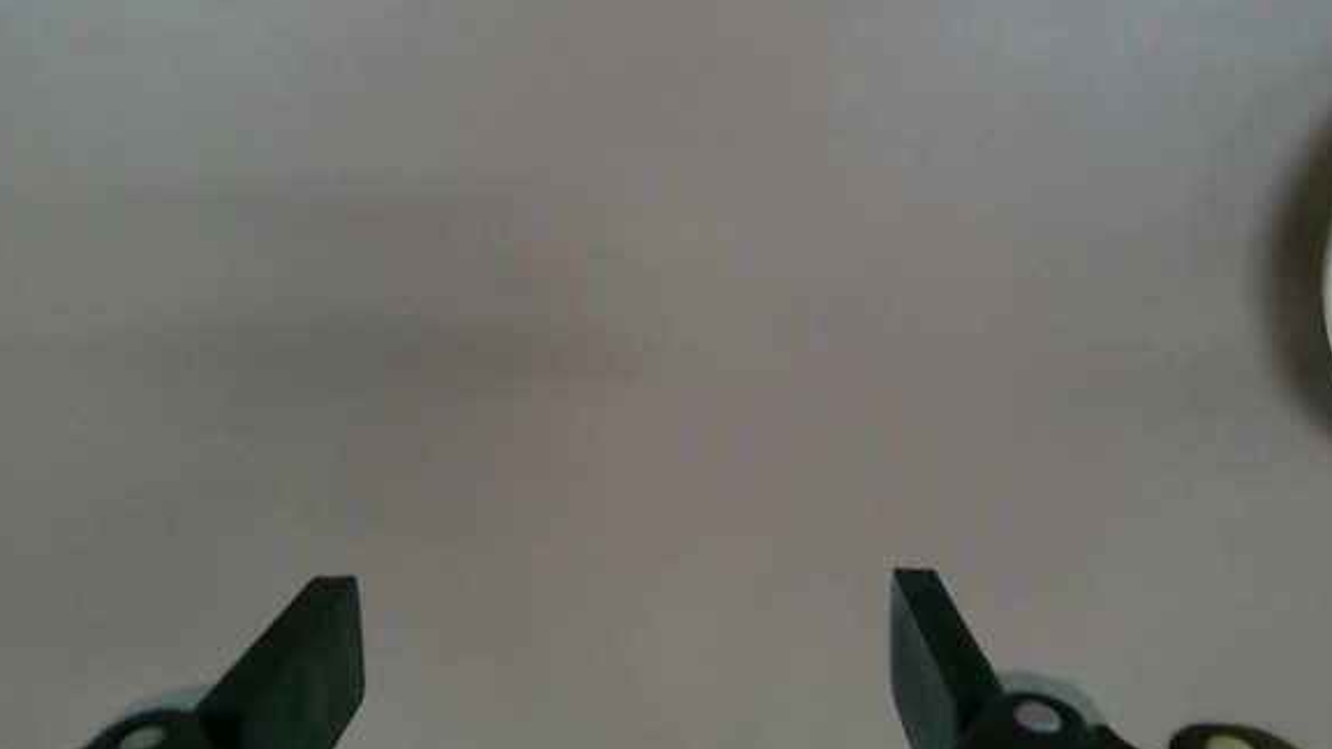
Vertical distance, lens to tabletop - 57.2 centimeters.
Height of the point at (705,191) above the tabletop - 0.0 centimeters.
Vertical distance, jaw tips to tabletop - 42.4 centimeters.
